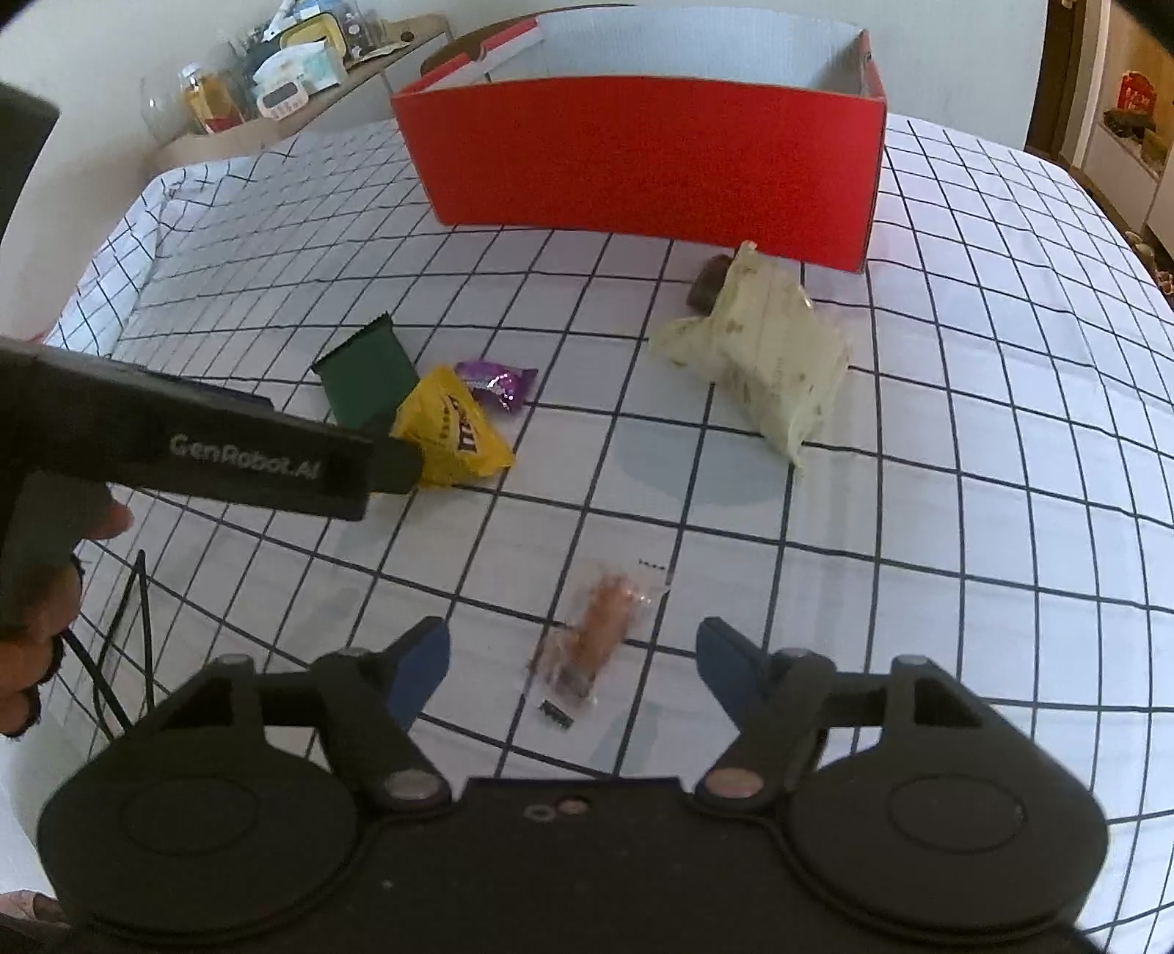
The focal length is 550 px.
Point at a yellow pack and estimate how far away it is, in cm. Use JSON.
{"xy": [442, 419], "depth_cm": 20.3}
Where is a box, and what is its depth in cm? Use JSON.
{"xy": [698, 124], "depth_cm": 21.0}
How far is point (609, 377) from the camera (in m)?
0.245
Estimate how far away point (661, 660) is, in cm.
17.9
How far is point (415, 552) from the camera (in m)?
0.217
